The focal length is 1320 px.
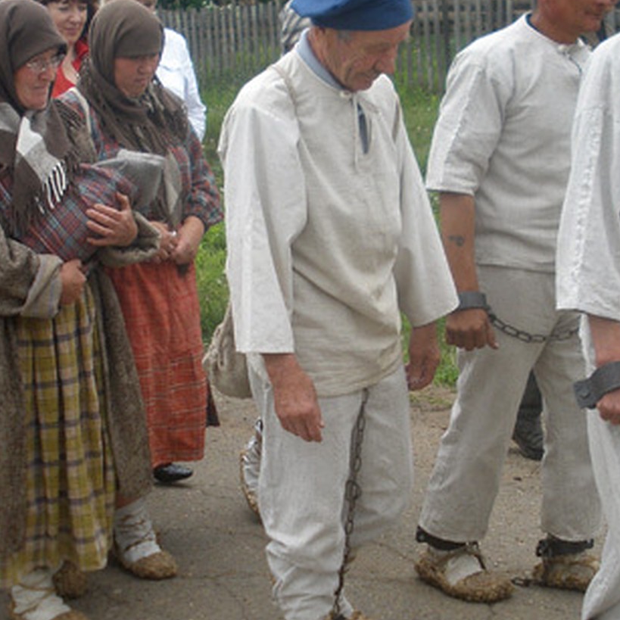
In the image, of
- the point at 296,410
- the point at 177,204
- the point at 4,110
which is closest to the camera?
the point at 296,410

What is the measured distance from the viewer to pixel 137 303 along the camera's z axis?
169 inches

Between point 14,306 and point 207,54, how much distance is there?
1392 cm

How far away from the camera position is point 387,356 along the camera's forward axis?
3514 millimetres

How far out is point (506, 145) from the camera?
389cm

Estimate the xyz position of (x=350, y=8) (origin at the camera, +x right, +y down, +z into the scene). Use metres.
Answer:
(0.10, -0.72, 3.16)

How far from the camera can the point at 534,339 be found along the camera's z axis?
3.95 meters

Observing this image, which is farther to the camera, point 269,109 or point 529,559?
point 529,559

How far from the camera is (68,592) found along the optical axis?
4.18 metres

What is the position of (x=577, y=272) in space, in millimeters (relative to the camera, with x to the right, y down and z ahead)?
(597, -83, 2916)

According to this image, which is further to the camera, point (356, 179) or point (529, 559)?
point (529, 559)

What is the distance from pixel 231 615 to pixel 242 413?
2399 millimetres

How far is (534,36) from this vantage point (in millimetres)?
3890

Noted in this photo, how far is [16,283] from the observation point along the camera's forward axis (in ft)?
12.0

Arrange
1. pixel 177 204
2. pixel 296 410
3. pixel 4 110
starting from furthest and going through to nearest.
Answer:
pixel 177 204
pixel 4 110
pixel 296 410

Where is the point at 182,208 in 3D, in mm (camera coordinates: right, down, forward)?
(-437, -349, 4560)

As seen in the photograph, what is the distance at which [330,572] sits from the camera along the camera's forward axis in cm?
342

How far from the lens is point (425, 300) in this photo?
367 centimetres

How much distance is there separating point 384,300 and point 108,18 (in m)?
1.48

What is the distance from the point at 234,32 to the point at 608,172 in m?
14.5

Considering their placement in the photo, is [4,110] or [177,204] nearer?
[4,110]

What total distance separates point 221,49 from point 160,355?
1326 centimetres

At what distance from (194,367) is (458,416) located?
3.10 feet
